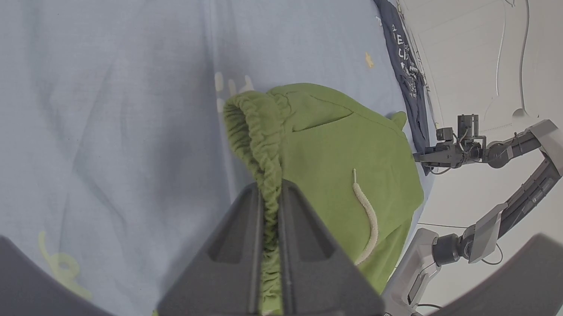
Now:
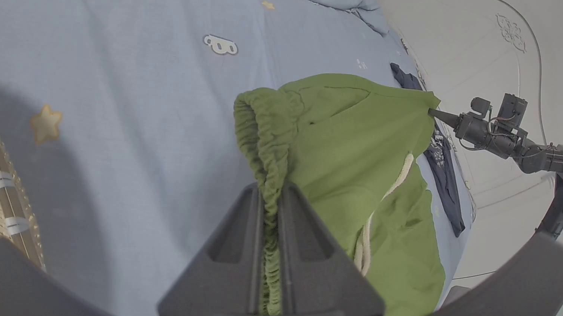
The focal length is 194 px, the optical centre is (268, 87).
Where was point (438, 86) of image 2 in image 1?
[418, 22]
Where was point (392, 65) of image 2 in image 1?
out of view
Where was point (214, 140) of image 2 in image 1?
out of view
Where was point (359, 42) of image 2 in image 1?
out of view
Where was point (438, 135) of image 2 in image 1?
[413, 67]
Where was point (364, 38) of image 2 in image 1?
out of view
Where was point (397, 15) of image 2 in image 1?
out of view
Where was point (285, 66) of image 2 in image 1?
out of view
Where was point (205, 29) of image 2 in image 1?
out of view
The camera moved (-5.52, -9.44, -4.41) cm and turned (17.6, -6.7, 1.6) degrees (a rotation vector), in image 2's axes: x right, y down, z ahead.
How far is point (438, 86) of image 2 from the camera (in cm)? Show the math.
Same point in image 1: (418, 22)
Lens distortion: too large to triangulate
Estimated depth ≈ 83.1 cm
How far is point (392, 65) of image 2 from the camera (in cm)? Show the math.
Same point in image 1: out of view, so can't triangulate
Estimated depth ≈ 65.0 cm
